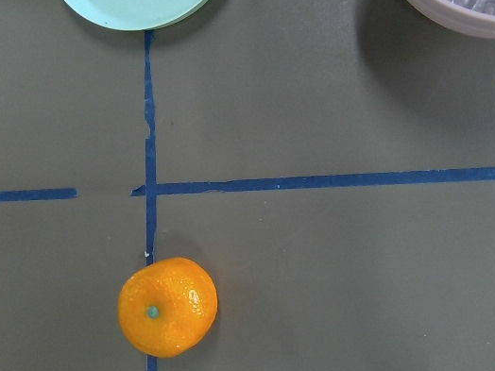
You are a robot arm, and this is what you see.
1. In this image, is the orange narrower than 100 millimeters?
Yes
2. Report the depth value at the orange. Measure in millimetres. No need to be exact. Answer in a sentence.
It's about 319 millimeters away.
